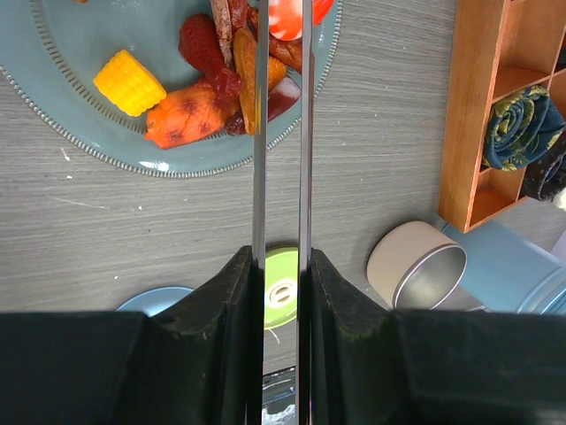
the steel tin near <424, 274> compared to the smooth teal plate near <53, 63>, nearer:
The smooth teal plate
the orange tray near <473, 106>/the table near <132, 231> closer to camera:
The table
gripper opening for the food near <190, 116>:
1.4 inches
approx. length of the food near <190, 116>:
2.0 inches
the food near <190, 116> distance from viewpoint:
9.2 inches
